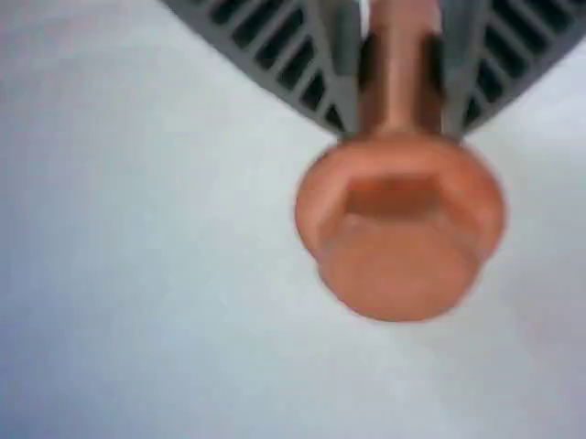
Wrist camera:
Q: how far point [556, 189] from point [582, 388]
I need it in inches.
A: 6.4 inches.
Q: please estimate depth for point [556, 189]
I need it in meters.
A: 0.132 meters.
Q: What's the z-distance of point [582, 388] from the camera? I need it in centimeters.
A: 22.9 centimeters.
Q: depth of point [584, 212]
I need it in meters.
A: 0.139 meters.
